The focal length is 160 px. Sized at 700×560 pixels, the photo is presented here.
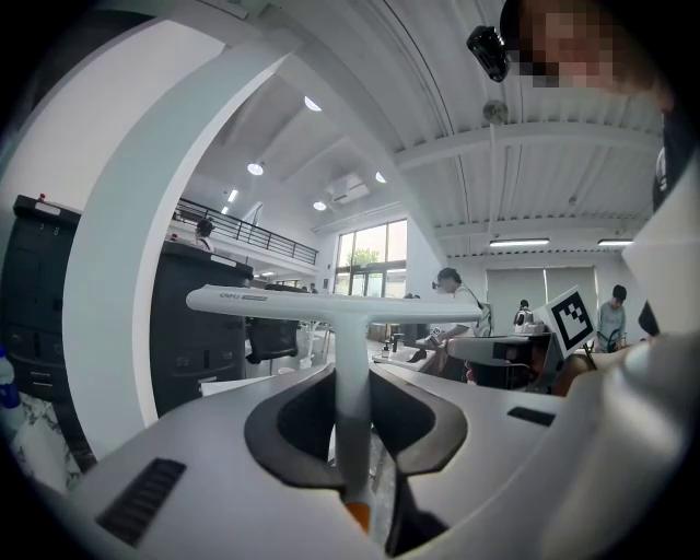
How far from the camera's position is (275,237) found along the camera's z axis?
6208 millimetres

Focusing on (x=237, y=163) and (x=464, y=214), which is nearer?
(x=464, y=214)

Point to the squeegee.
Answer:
[334, 303]

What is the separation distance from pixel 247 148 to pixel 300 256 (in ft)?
15.258

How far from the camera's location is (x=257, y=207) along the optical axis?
5.702 metres

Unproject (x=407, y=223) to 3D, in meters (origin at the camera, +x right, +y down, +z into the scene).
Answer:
(1.930, -1.945, 5.117)

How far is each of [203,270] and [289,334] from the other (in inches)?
36.86

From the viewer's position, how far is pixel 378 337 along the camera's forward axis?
474.9 centimetres

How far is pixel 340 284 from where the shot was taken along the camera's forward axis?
21.389ft

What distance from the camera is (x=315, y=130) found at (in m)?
3.688

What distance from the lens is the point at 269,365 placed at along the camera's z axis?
157.5 cm

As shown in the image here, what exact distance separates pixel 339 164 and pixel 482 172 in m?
4.658

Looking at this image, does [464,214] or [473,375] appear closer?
[473,375]

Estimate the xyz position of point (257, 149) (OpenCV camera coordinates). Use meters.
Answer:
(-3.026, -4.419, 4.170)

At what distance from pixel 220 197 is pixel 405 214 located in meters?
6.558

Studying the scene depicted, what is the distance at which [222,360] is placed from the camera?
2.129 feet

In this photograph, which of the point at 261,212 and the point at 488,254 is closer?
the point at 488,254

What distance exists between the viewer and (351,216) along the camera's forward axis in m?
6.100
